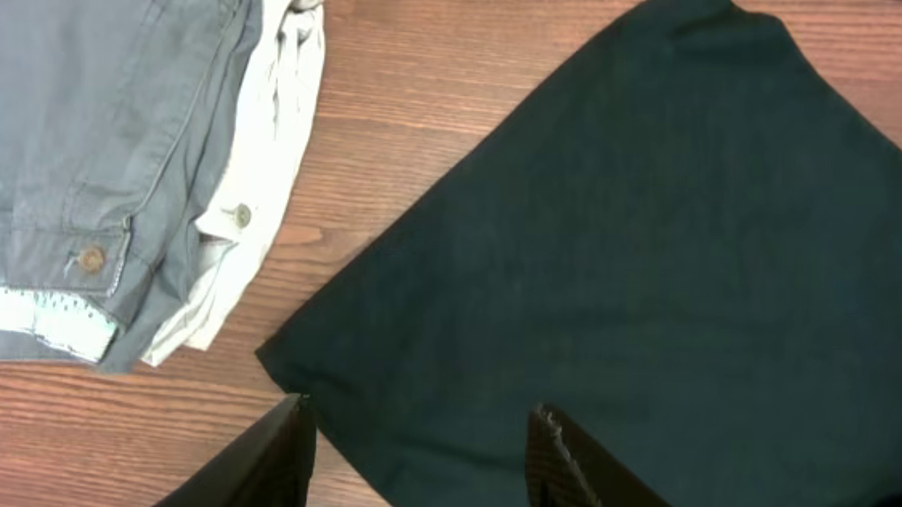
Are my finger tips less than 17 centimeters off from the black fabric seen at [655, 270]? Format: JSON
Answer: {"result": false}
